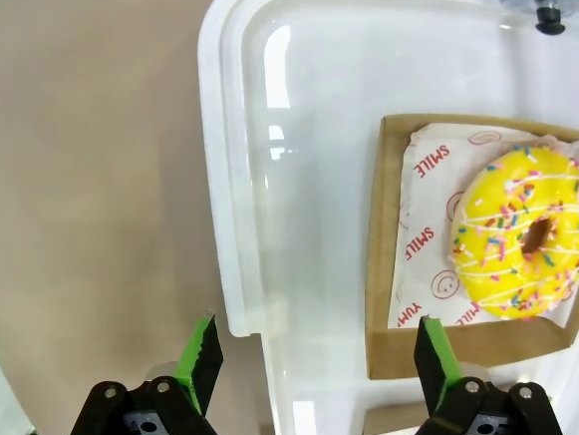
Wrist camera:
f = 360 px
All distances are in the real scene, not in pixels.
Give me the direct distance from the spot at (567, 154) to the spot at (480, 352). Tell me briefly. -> Around 11.9 centimeters, point to point.
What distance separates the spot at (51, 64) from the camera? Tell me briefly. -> The spot at (51, 64) sits about 16.6 centimeters away.
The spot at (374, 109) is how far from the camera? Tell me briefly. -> About 16.1 centimeters from the camera.
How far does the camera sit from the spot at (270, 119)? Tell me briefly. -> 16.3 centimeters or so.
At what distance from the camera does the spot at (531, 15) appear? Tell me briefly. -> The camera is 13.0 centimeters from the spot at (531, 15).
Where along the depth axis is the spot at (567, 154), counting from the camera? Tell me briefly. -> Estimated at 14.3 centimeters.
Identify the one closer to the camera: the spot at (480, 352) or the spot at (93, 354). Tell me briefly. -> The spot at (480, 352), I think.
